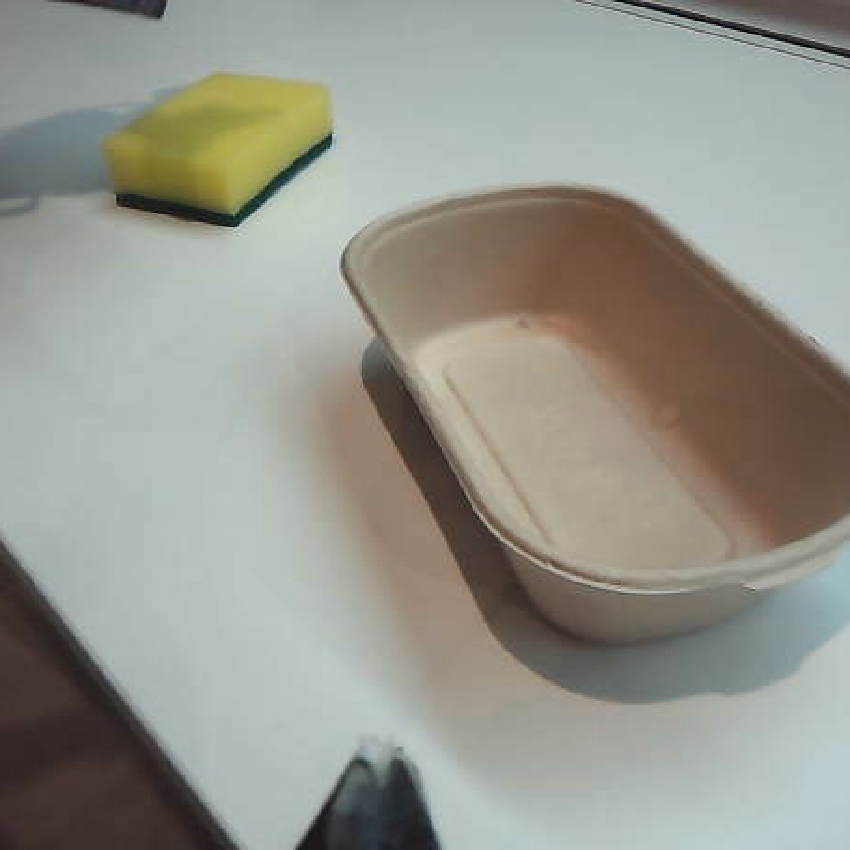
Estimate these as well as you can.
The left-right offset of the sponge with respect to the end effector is 4.3 inches to the left.
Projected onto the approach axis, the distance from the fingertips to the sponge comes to 13.0 inches.
